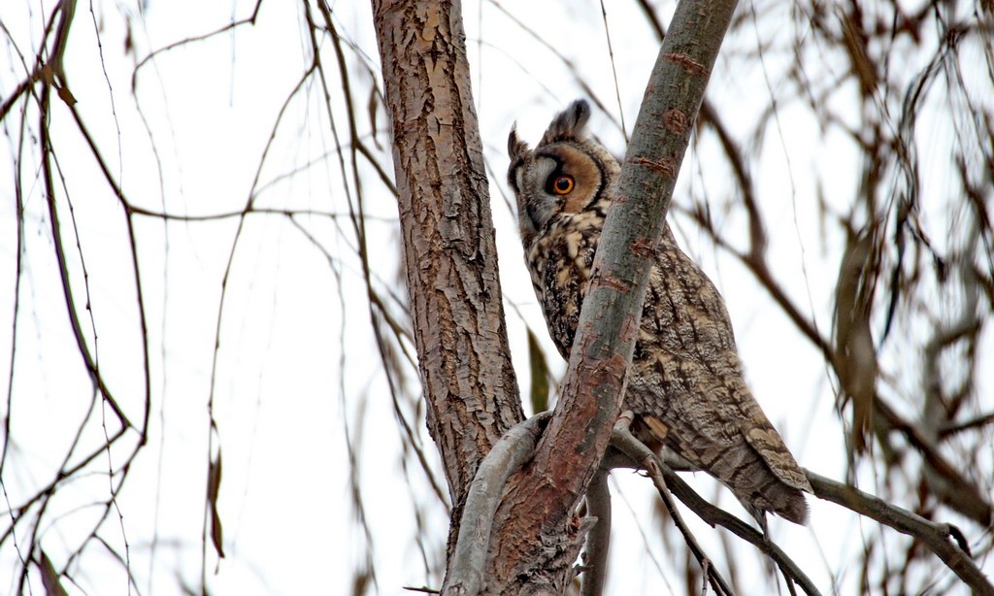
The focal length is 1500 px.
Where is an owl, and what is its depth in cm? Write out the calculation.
Position in the image: (672, 324)
Endpoints: (513, 130), (791, 520)
Apparent size = √((791 − 513)² + (520 − 130)²) = 479 px
Physical size ≈ 37.2 cm
Distance = focal length × physical size ÷ apparent size = 1500 × 37.2 ÷ 479 = 116.5 cm
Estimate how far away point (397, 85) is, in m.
0.92
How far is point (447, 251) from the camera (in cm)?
89.6
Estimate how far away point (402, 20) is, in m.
0.92
